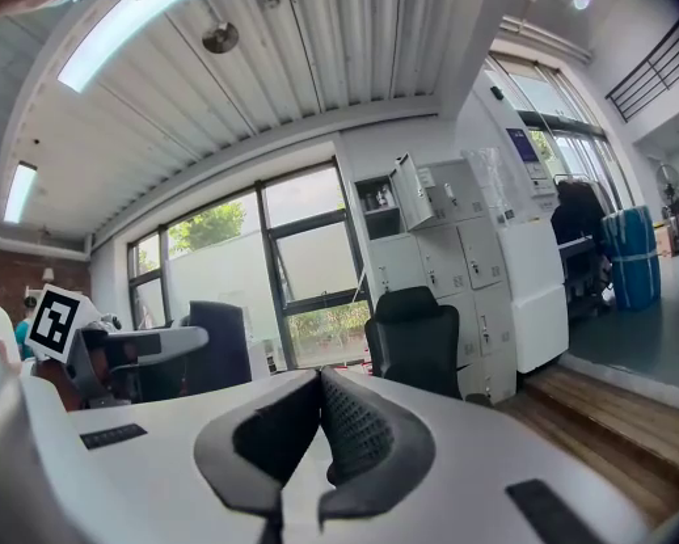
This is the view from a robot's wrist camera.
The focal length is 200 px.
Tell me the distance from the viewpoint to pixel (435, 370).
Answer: From where the picture was taken, pixel (435, 370) is about 95.7 cm away.
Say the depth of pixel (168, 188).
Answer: The range from the camera to pixel (168, 188) is 184.9 cm.
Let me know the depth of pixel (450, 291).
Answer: The z-distance from the camera to pixel (450, 291) is 120.4 cm.
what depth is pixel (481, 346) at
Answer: Measured from the camera, pixel (481, 346) is 115.9 cm away.
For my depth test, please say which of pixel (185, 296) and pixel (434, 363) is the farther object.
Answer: When pixel (185, 296) and pixel (434, 363) are compared by camera distance, the farther is pixel (185, 296).
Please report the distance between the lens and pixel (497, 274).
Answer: Pixel (497, 274) appears at a camera distance of 118.3 cm.
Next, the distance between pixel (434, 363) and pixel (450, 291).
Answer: Between pixel (434, 363) and pixel (450, 291), the distance is 47.3 cm.
